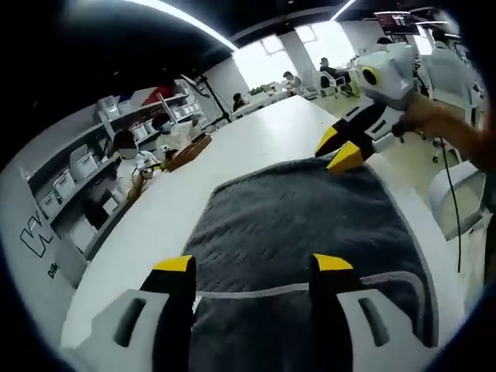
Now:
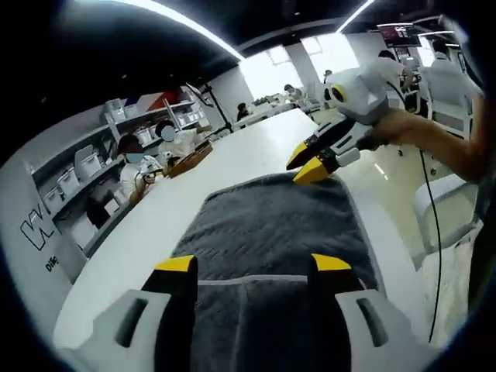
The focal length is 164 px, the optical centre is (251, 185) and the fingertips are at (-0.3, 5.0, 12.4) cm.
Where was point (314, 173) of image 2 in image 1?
[348, 160]
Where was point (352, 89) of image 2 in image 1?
[386, 72]
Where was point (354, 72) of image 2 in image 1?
[385, 55]
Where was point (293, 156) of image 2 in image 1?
[322, 142]
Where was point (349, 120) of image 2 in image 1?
[378, 105]
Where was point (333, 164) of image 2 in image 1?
[369, 150]
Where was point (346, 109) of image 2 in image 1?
[377, 93]
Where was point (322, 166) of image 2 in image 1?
[358, 151]
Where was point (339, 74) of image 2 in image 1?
[371, 57]
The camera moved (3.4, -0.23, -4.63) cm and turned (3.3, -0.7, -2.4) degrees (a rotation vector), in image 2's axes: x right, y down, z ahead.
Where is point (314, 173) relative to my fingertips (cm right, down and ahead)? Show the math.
Match in image 1: (348, 160)
Lens distortion: too large to triangulate
Estimated depth ≈ 21.2 cm
Right of the camera ≈ 8.6 cm
Down from the camera ≈ -1.6 cm
Offset = (right, down, depth) − fingertips = (8.6, -1.6, 21.2) − (-0.3, 5.0, 12.4) = (8.9, -6.6, 8.8) cm
Between the fingers? no
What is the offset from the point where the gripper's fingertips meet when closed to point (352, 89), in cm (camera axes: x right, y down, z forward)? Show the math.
Match in image 1: (386, 72)
Lens distortion: too large to triangulate
Estimated depth ≈ 14.5 cm
Right of the camera ≈ 12.3 cm
Down from the camera ≈ -11.7 cm
Offset = (right, down, depth) − fingertips = (12.3, -11.7, 14.5) − (-0.3, 5.0, 12.4) = (12.6, -16.7, 2.1) cm
Between the fingers? no
